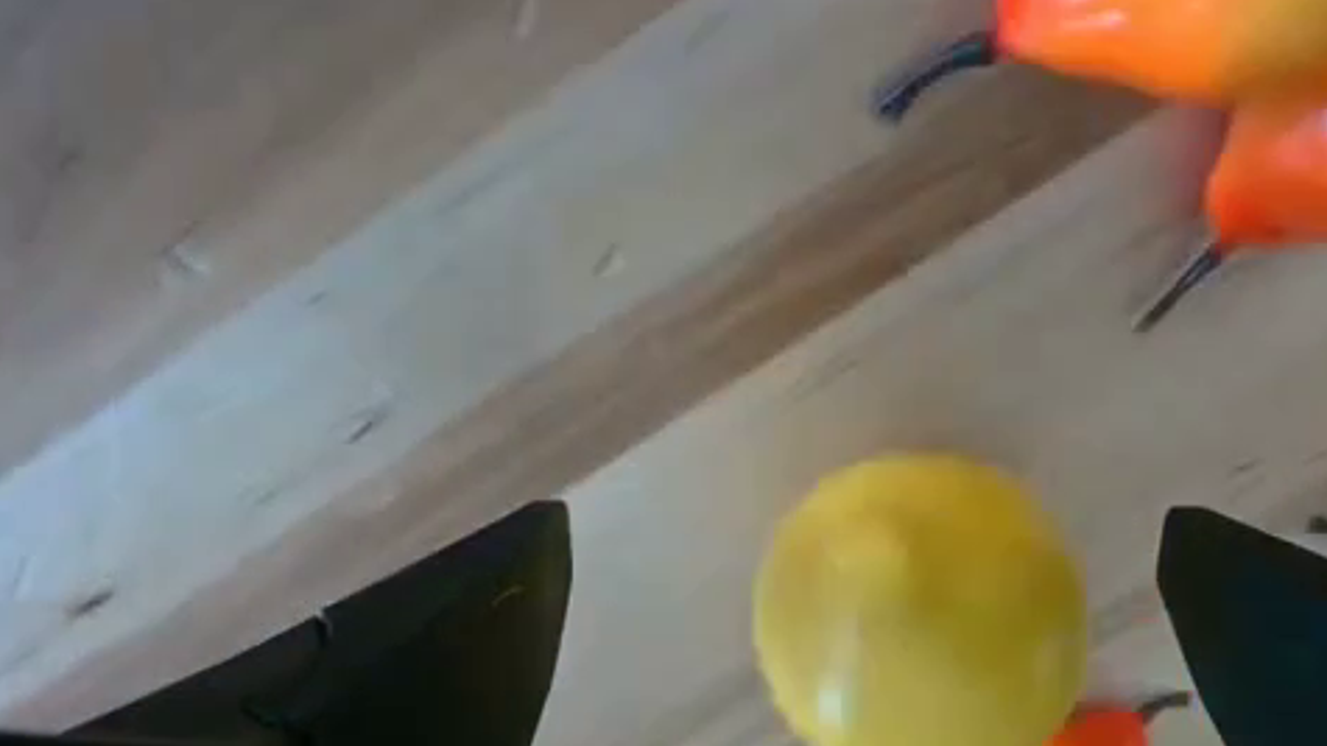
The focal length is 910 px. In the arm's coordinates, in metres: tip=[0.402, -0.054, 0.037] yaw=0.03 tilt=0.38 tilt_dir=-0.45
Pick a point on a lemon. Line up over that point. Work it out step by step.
Lemon: pixel (920, 588)
Going straight down, the gripper lands at: (863, 552)
Offset right in the image ≈ 0.002 m
Offset up in the image ≈ 0.002 m
Image right, in the arm's axes = (cos(yaw), sin(yaw)) = (cos(0.03), sin(0.03)) = (1.000, 0.030)
Image up, in the arm's axes = (-sin(yaw), cos(yaw)) = (-0.030, 1.000)
Move = offset right * image right + offset up * image up = 0.002 * (1.000, 0.030) + 0.002 * (-0.030, 1.000) = (0.002, 0.002) m
New position = tip + move = (0.402, -0.054) + (0.002, 0.002) = (0.404, -0.052) m
Distance to move = sqrt(0.002^2 + 0.002^2) = 0.003 m
Lined up before moving (within 0.02 m)? 0.003 < 0.02, so yes
